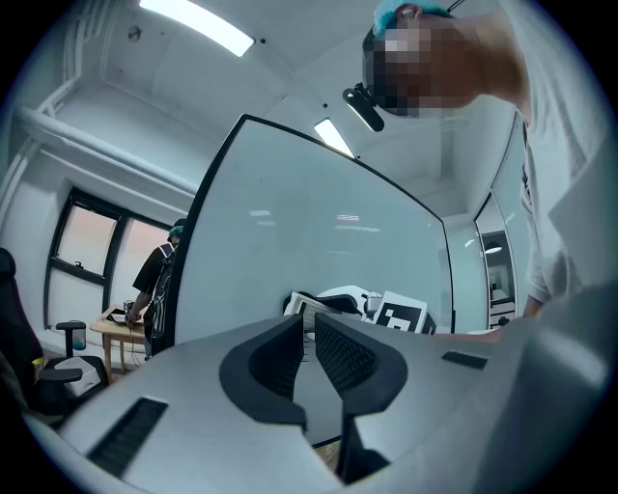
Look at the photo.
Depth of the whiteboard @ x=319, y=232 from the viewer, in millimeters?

Somewhere near 338 millimeters.

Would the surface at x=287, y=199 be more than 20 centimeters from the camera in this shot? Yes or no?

yes

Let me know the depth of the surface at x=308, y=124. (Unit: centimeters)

Around 160.4 centimeters.

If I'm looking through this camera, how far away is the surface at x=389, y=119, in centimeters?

The depth is 143.0 centimeters.

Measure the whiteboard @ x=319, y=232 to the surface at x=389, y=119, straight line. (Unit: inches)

Best guess: 89.0 inches.

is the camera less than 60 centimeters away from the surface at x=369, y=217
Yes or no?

yes

